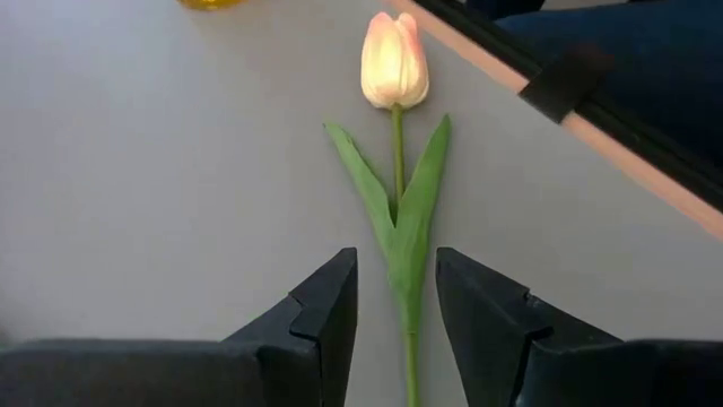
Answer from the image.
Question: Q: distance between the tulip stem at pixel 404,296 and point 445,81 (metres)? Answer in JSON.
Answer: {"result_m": 0.116}

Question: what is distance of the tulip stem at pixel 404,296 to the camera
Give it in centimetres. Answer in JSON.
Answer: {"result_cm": 15.3}

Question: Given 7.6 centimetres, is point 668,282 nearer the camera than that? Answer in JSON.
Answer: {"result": false}

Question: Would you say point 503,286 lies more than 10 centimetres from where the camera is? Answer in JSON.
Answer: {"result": false}

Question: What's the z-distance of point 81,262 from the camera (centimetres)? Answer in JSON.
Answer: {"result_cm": 17.4}

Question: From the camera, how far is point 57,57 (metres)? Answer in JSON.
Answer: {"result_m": 0.220}

